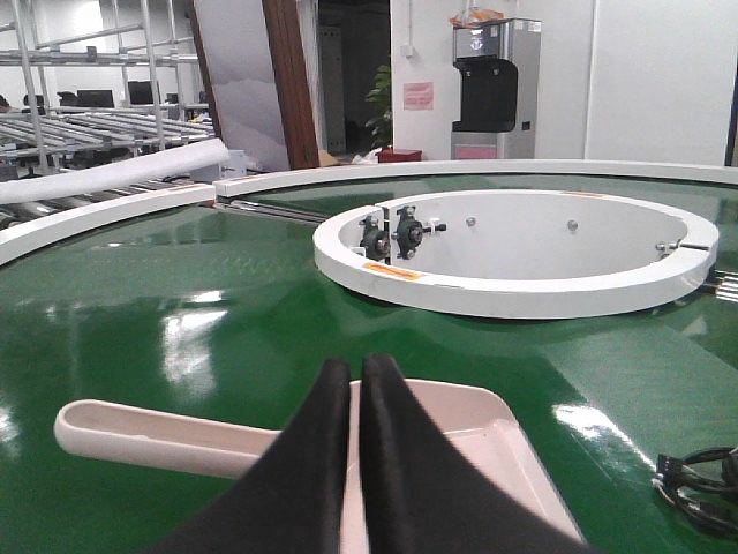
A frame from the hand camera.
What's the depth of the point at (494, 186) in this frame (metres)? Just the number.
1.485
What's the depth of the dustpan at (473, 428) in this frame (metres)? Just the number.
0.427
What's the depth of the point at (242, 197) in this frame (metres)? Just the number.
1.451
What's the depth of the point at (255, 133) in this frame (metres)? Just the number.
2.164
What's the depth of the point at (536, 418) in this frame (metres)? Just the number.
0.446
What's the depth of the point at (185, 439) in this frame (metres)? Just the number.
0.309
